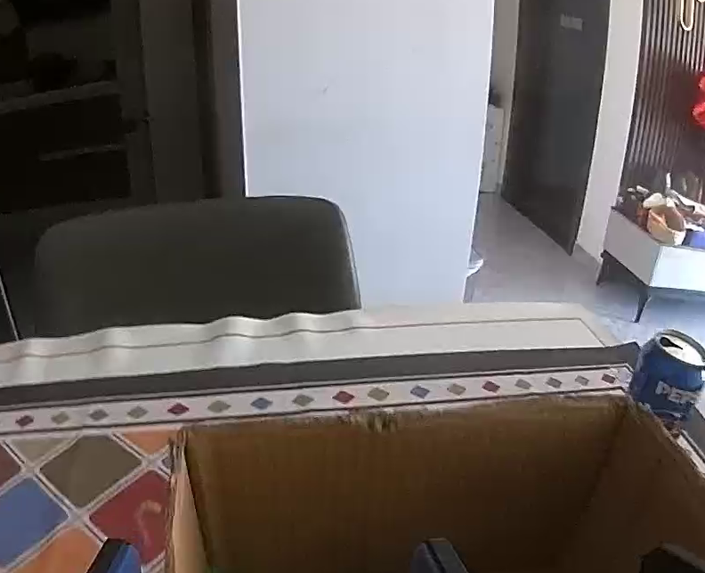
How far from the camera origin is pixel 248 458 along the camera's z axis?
219mm

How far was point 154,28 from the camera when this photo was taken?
1221 mm

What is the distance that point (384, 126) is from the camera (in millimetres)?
1268

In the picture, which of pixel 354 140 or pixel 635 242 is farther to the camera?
pixel 635 242

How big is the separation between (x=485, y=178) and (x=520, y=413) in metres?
3.441

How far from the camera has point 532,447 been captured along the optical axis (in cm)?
25.0

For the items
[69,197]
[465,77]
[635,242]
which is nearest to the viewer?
[465,77]

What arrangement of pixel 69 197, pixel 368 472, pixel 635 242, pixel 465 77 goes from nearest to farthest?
pixel 368 472
pixel 465 77
pixel 635 242
pixel 69 197

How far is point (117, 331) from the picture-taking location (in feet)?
1.768

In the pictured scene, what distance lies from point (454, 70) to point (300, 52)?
36.2 cm

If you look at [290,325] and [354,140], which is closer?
[290,325]

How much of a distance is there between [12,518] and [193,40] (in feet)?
3.777

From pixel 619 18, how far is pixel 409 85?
1604mm

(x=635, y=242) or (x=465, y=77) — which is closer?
(x=465, y=77)

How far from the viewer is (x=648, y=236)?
2.047 metres

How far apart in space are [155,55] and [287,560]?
1332 mm

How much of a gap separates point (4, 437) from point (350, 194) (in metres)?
1.042

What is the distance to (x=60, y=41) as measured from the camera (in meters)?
2.665

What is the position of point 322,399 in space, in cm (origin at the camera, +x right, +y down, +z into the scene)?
(-2.5, 9.7, 46.4)

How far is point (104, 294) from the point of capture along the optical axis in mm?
558

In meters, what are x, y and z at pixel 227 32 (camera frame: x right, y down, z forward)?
(-0.245, -0.563, 1.081)

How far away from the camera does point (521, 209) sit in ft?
11.012

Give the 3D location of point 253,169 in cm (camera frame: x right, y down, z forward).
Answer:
(-22.1, -27.6, 124.1)
